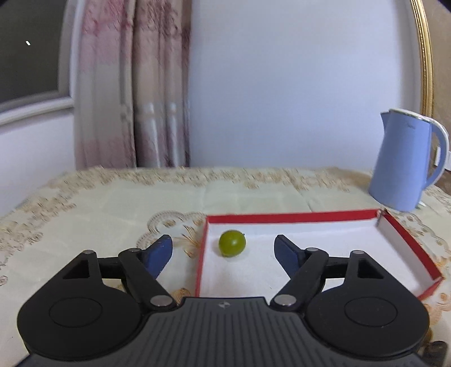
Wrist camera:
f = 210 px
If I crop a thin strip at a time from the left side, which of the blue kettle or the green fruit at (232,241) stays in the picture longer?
the blue kettle

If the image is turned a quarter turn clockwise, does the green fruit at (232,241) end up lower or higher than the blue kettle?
higher

